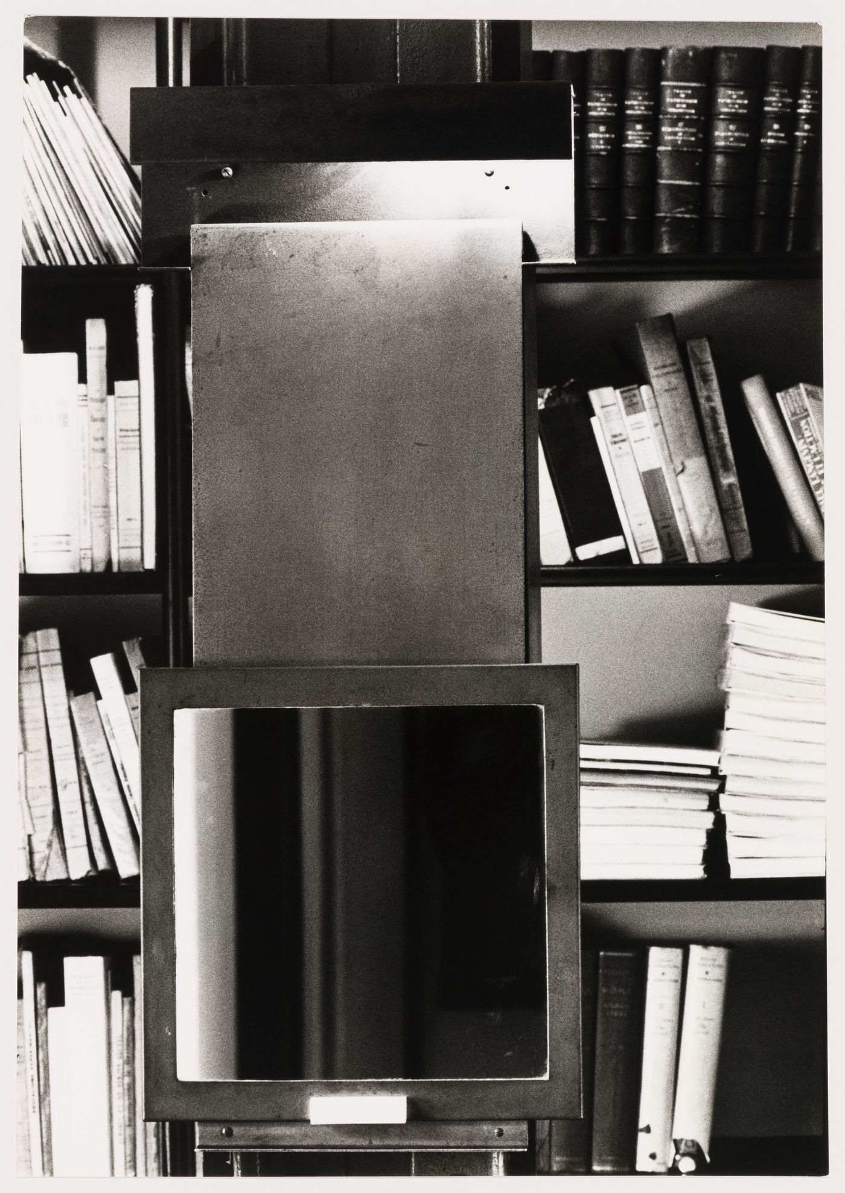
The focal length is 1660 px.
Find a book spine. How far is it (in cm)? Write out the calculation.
Location: (147, 415)
Endpoints: (145, 282), (149, 568)
Apparent size = sqrt((149 - 145)**2 + (568 - 282)**2) = 286 px
True size ~ 29.1 cm
Distance from the camera = focal length * true size / apparent size = 1660 * 29.1 / 286 = 168.9 cm
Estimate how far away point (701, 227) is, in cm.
171.1
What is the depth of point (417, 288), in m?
1.557
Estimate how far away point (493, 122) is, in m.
1.569
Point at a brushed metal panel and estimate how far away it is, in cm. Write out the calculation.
Location: (357, 443)
Endpoints: (357, 224), (361, 661)
Apparent size = sqrt((361 - 357)**2 + (661 - 224)**2) = 437 px
True size ~ 40.8 cm
Distance from the camera = focal length * true size / apparent size = 1660 * 40.8 / 437 = 155.0 cm
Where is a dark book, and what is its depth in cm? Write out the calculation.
Location: (617, 1062)
Endpoints: (612, 1172), (620, 952)
Apparent size = sqrt((620 - 612)**2 + (1172 - 952)**2) = 220 px
True size ~ 22.9 cm
Distance from the camera = focal length * true size / apparent size = 1660 * 22.9 / 220 = 172.8 cm
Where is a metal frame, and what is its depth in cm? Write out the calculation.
Location: (363, 693)
Endpoints: (338, 668), (413, 1119)
Apparent size = sqrt((413 - 338)**2 + (1119 - 668)**2) = 457 px
True size ~ 41.9 cm
Distance from the camera = focal length * true size / apparent size = 1660 * 41.9 / 457 = 152.2 cm
